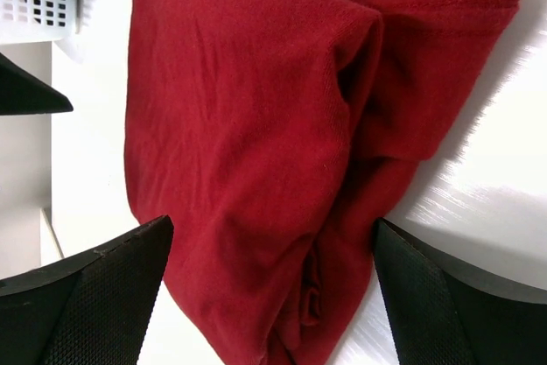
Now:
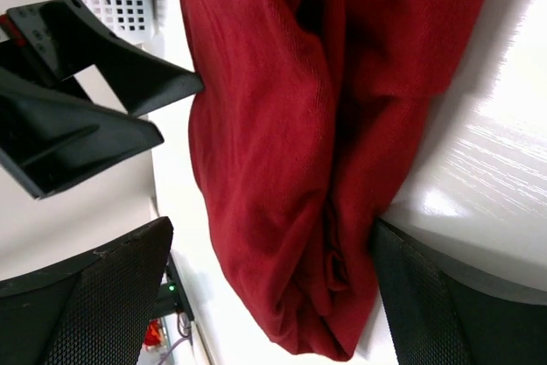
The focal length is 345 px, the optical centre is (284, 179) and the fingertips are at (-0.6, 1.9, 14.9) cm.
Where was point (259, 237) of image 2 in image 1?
[243, 276]
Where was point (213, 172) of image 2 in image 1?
[168, 201]
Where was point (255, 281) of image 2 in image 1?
[235, 320]
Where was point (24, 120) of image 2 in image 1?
out of view
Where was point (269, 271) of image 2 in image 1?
[254, 310]
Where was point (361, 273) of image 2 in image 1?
[334, 308]
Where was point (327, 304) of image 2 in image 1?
[297, 339]
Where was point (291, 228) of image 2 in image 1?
[280, 268]
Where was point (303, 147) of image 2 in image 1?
[308, 196]
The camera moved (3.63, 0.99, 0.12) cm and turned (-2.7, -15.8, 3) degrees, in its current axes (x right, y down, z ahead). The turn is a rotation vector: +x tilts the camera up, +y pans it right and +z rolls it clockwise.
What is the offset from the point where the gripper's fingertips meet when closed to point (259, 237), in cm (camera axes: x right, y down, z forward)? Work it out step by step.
Match in image 1: (243, 276)
Lens distortion: small
Corrected for the turn = (243, 276) rotated by (2.7, 15.8, -3) degrees = (343, 259)
Parallax in x = 343 − 259 = 84 px
Pixels from centre = 343 − 284 = 59 px
Depth = (focal length × move right − pixels from centre × move ahead) / parallax = (345 × 3.63 − 59 × 0.12) / 84 = (1252.35 − 7.08) / 84 = 1245.27 / 84 = 14.8 cm
Right of the camera = (x − centre x) × depth / focal length = (259 − 284) × 14.8 / 345 = -1.1 cm
Down from the camera = (y − centre y) × depth / focal length = (237 − 179) × 14.8 / 345 = 2.5 cm
Offset = (right, down, depth) − fingertips = (-1.1, 2.5, 14.8) − (-0.6, 1.9, 14.9) = (-0.5, 0.6, -0.1) cm
Would the fingertips close on that exact spot? yes
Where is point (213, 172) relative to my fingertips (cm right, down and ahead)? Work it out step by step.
Match in image 1: (168, 201)
Lens distortion: small
Corrected for the turn = (168, 201) rotated by (2.7, 15.8, -3) degrees = (268, 187)
Parallax in x = 268 − 213 = 55 px
Pixels from centre = 268 − 284 = -16 px
Depth = (focal length × move right − pixels from centre × move ahead) / parallax = (345 × 3.63 − (-16) × 0.12) / 55 = (1252.35 − (-1.92)) / 55 = 1254.27 / 55 = 22.8 cm
Right of the camera = (x − centre x) × depth / focal length = (213 − 284) × 22.8 / 345 = -4.7 cm
Down from the camera = (y − centre y) × depth / focal length = (172 − 179) × 22.8 / 345 = -0.5 cm
Offset = (right, down, depth) − fingertips = (-4.7, -0.5, 22.8) − (-0.6, 1.9, 14.9) = (-4.1, -2.4, 7.9) cm
Would the fingertips close on that exact spot? no
